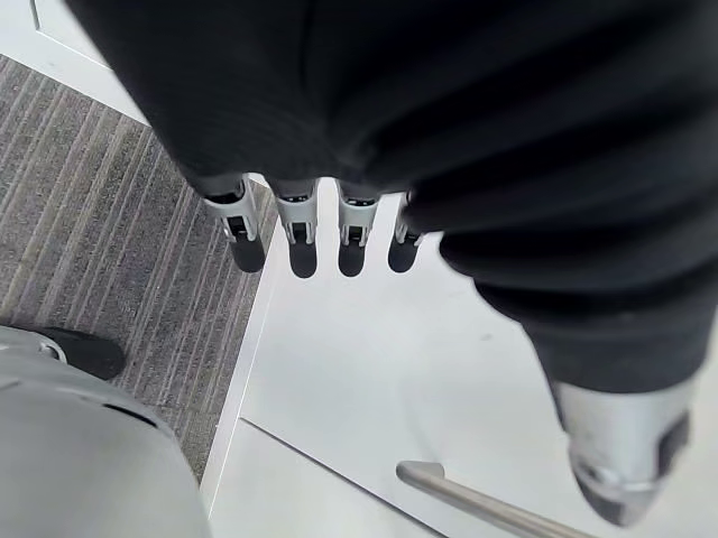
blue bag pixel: no blue bag in this image
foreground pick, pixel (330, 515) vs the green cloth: green cloth not found
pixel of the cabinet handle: (482, 504)
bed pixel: no bed in this image
